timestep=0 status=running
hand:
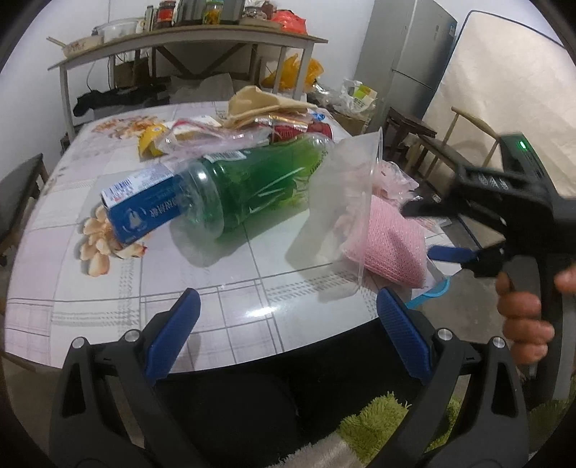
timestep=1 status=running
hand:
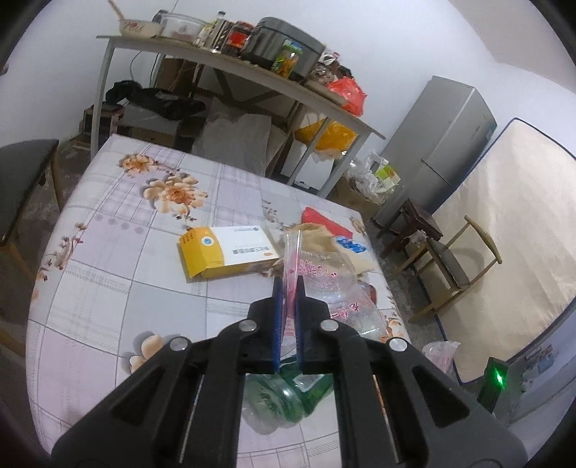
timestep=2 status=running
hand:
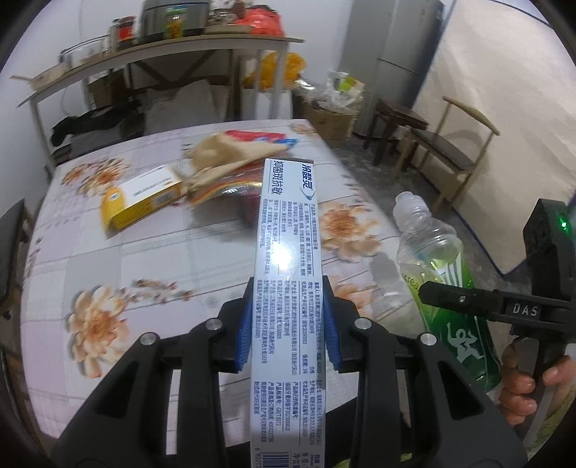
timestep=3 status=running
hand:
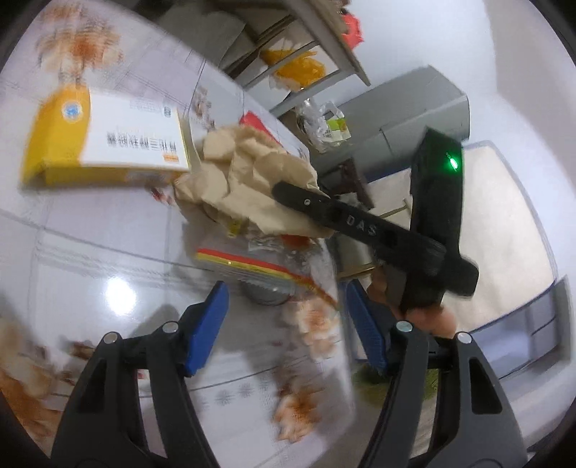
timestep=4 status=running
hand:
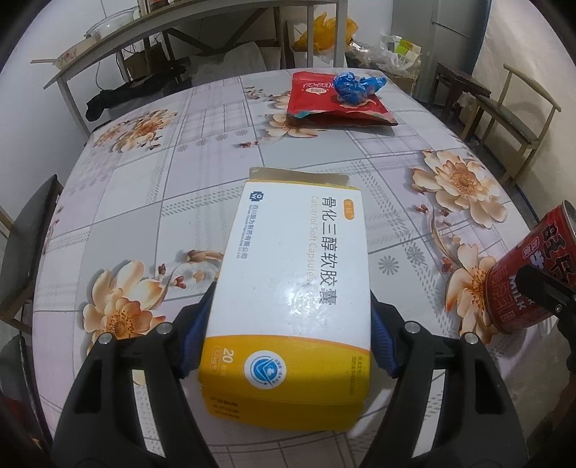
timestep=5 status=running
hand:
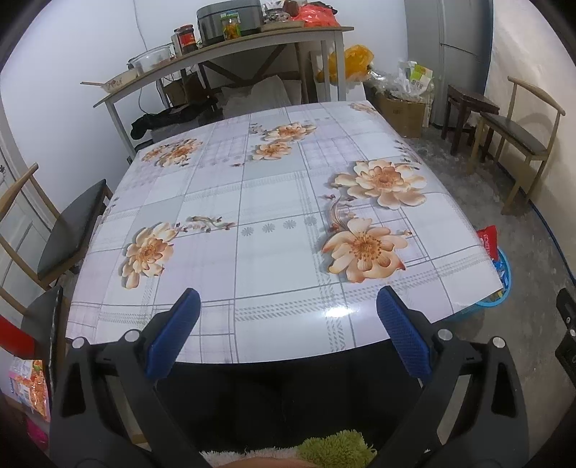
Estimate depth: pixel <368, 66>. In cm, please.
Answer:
It's 142cm away.
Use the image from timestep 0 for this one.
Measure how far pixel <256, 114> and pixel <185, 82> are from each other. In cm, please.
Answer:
My estimate is 122cm.
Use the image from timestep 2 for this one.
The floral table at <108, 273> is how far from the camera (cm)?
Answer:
20cm from the camera.
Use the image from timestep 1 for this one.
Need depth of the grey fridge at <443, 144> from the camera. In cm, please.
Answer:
Maybe 141cm.
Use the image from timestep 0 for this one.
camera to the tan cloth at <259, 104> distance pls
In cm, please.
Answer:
That's 27cm.
